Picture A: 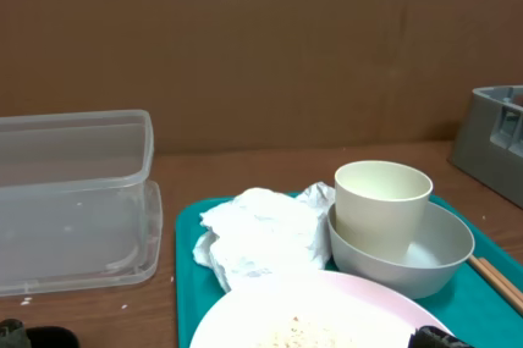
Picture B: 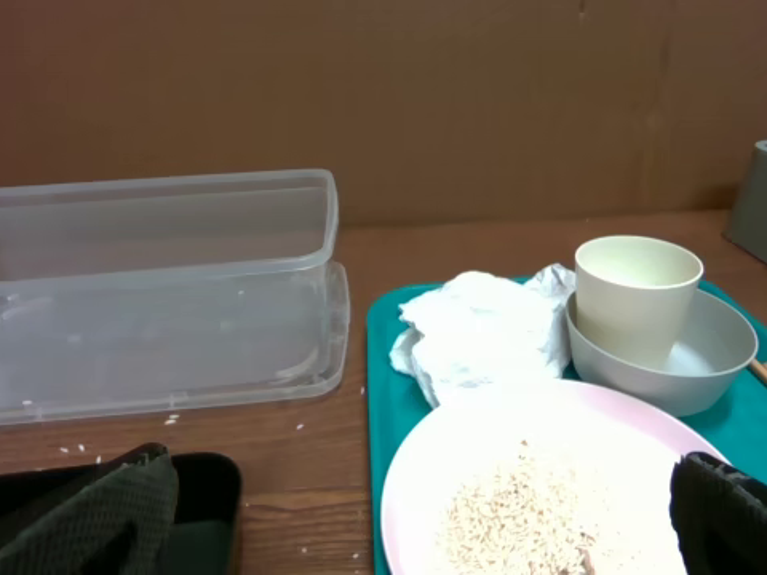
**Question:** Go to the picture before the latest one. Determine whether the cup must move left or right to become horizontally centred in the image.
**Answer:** Left.

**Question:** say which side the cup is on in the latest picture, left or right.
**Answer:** Right.

